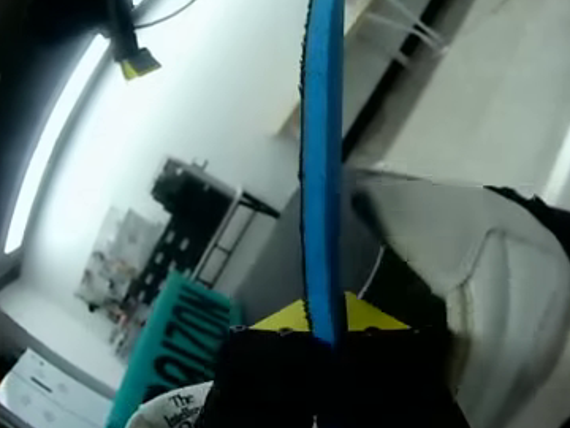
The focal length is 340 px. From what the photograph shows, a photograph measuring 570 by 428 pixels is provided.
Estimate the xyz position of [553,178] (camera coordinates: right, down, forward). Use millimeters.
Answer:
(933, -95, 893)

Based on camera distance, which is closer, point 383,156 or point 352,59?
point 383,156

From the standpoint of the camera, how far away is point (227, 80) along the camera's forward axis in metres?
2.785

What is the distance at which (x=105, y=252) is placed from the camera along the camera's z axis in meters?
3.003

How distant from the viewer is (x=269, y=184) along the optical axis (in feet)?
9.902

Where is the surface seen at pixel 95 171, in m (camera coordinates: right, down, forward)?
(-1.841, -0.336, 2.848)

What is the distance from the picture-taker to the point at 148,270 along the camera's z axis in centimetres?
266.7

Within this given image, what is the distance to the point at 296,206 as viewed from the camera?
698 mm

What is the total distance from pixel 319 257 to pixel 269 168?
293.5 cm

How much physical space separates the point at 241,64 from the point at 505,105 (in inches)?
87.99

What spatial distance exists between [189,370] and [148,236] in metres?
2.445

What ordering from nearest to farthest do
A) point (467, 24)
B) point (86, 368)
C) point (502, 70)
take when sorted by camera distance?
point (502, 70), point (467, 24), point (86, 368)

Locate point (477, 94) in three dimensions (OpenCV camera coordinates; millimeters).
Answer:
(1101, -672, 1605)

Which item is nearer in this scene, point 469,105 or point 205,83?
point 469,105

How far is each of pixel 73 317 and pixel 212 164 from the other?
2.437 meters

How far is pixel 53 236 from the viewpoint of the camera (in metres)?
2.949

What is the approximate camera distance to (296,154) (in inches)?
117.73

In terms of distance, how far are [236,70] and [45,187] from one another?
233.9cm

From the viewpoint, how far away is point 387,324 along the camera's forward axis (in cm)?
8.8

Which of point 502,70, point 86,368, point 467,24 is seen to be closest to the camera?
point 502,70

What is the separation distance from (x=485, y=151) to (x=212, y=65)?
237.0 cm

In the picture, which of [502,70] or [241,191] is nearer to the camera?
[502,70]

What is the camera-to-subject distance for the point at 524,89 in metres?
1.224
